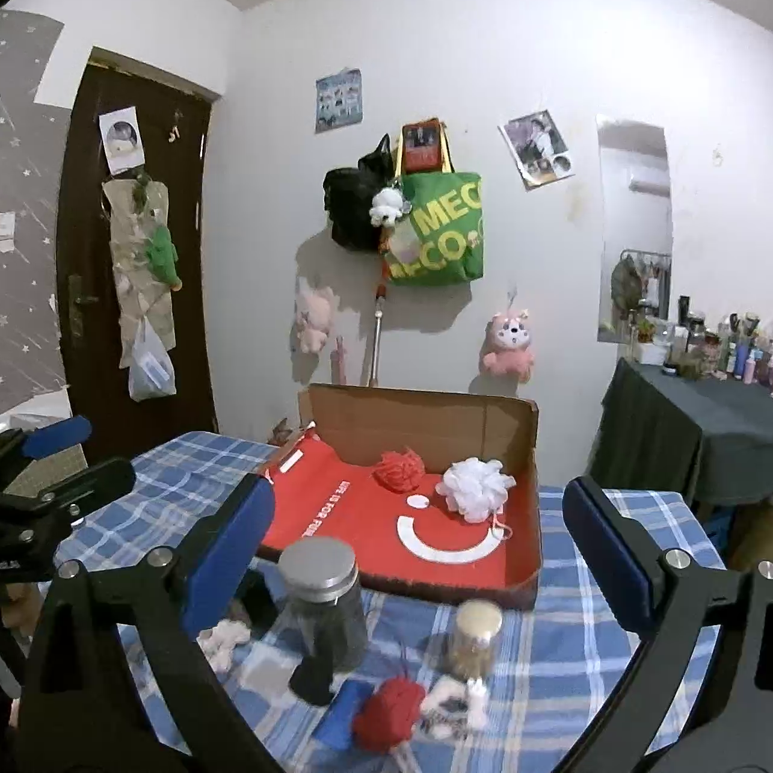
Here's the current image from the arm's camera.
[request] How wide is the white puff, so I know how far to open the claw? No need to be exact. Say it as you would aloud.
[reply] nine centimetres
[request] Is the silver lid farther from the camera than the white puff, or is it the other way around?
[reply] the white puff
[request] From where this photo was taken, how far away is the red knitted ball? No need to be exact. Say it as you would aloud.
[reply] fifty-two centimetres
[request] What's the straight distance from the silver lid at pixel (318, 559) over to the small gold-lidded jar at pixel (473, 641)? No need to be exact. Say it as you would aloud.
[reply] thirteen centimetres
